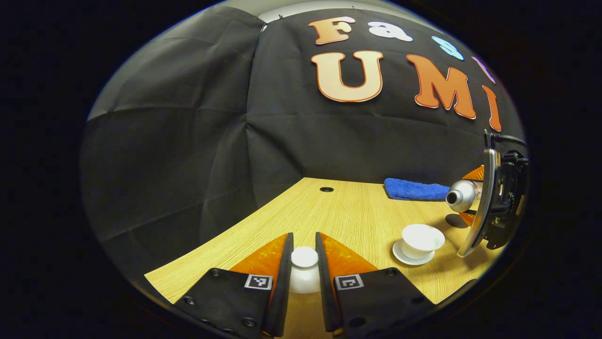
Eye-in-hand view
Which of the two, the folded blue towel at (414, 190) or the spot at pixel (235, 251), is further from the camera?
The folded blue towel at (414, 190)
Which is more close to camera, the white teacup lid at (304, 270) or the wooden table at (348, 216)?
The white teacup lid
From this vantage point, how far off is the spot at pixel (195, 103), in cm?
36.2 centimeters
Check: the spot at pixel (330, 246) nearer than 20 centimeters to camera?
Yes
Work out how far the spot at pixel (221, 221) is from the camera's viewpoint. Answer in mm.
521 millimeters
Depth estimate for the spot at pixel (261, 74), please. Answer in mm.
578 millimeters
